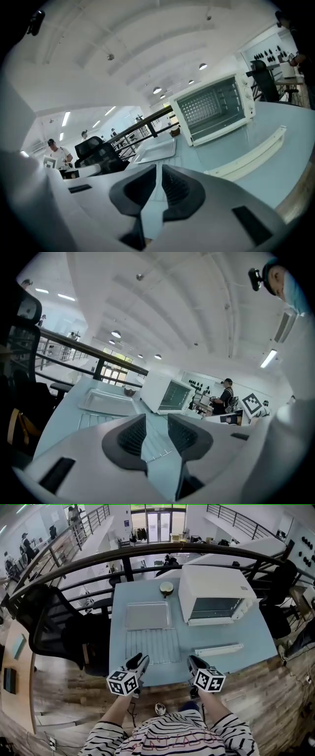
Prompt: How big is the depth gap between the oven seen at (168, 395) and the spot at (104, 414)? Use millimetres. Tell me briefly.
Response: by 561 millimetres

Prompt: Camera-to-tray seen at (106, 399) range? Use millimetres. Tell me briefly.
Response: Close to 377 millimetres.

Prompt: Along the viewing direction, how far away is the spot at (148, 382)? Use millimetres. Answer in a sentence.
Response: It's roughly 580 millimetres from the lens.

Prompt: Estimate the distance from the camera to the spot at (197, 335). Use millimetres. Answer in a sentence.
Response: I'd say 3143 millimetres.

